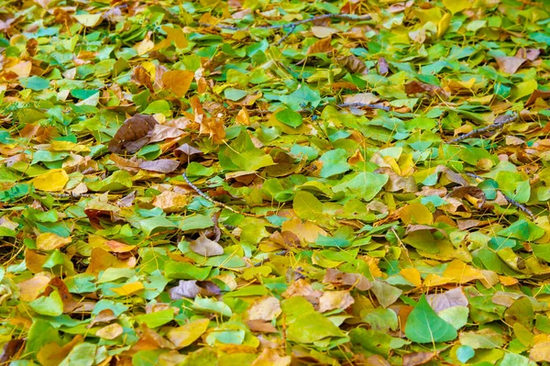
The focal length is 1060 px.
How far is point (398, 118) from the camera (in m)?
1.58
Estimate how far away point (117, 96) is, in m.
1.61
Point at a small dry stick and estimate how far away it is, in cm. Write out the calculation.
Pixel: (294, 25)
Edge pixels: (201, 25), (371, 17)
Size in the image = √((371 − 201)² + (25 − 17)²) = 170 px
Real size ≈ 29.9 cm
Depth = focal length × real size ÷ size in the image = 1060 × 29.9 ÷ 170 = 186.4 cm
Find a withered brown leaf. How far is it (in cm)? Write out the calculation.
Pixel: (133, 134)
Edge pixels: (111, 151), (153, 117)
Size in the image = √((153 − 111)² + (151 − 117)²) = 54 px
Real size ≈ 7.6 cm
Depth = focal length × real size ÷ size in the image = 1060 × 7.6 ÷ 54 = 149.2 cm
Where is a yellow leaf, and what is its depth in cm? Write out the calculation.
Pixel: (188, 333)
Edge pixels: (170, 341), (209, 322)
Size in the image = √((209 − 170)² + (341 − 322)²) = 43 px
Real size ≈ 4.5 cm
Depth = focal length × real size ÷ size in the image = 1060 × 4.5 ÷ 43 = 110.9 cm
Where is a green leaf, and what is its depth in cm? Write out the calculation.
Pixel: (312, 328)
Edge pixels: (287, 330), (341, 330)
Size in the image = 341 − 287 = 54 px
Real size ≈ 5.7 cm
Depth = focal length × real size ÷ size in the image = 1060 × 5.7 ÷ 54 = 111.9 cm
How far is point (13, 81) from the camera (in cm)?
165.9
